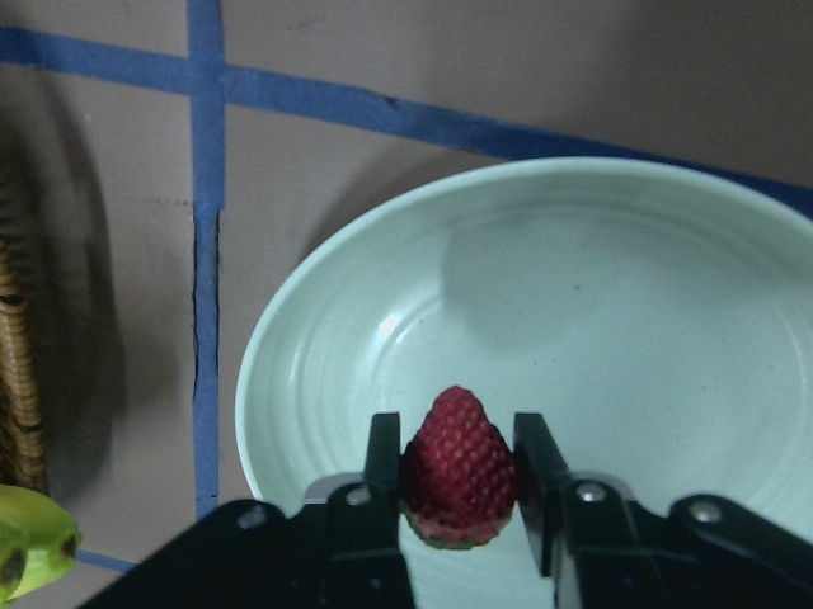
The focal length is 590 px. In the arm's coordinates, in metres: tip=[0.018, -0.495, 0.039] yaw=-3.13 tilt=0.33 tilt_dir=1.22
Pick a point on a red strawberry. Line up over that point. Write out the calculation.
Red strawberry: pixel (459, 485)
Spot straight below the gripper: (459, 446)
Gap right in the picture ~ 0.001 m
Gap up in the picture ~ 0.009 m, after correcting for the viewing angle (in raw pixels, the point is below the landing spot)
Picture right, in the arm's axes = (cos(yaw), sin(yaw)) = (cos(-3.13), sin(-3.13)) = (-1.000, -0.012)
Picture up, in the arm's axes = (-sin(yaw), cos(yaw)) = (0.012, -1.000)
Move = gap right * picture right + gap up * picture up = 0.001 * (-1.000, -0.012) + 0.009 * (0.012, -1.000) = (-0.001, -0.009) m
Goal = tip + move = (0.018, -0.495) + (-0.001, -0.009) = (0.017, -0.504) m
Length of the move = sqrt((-0.001)**2 + (-0.009)**2) = 0.009 m
Already lined up (within 0.02 m)? 0.009 < 0.02, so yes
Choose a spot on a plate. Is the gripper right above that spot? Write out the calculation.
Plate: pixel (619, 298)
Spot straight below the gripper: (459, 446)
Gap right in the picture ~ 0.042 m
Gap up in the picture ~ 0.028 m
Picture right, in the arm's axes = (cos(yaw), sin(yaw)) = (cos(-3.13), sin(-3.13)) = (-1.000, -0.012)
Picture up, in the arm's axes = (-sin(yaw), cos(yaw)) = (0.012, -1.000)
Move = gap right * picture right + gap up * picture up = 0.042 * (-1.000, -0.012) + 0.028 * (0.012, -1.000) = (-0.042, -0.029) m
Goal = tip + move = (0.018, -0.495) + (-0.042, -0.029) = (-0.024, -0.524) m
Length of the move = sqrt((-0.042)**2 + (-0.029)**2) = 0.051 m
Lined up (within 0.02 m)? 0.051 >= 0.02, so no
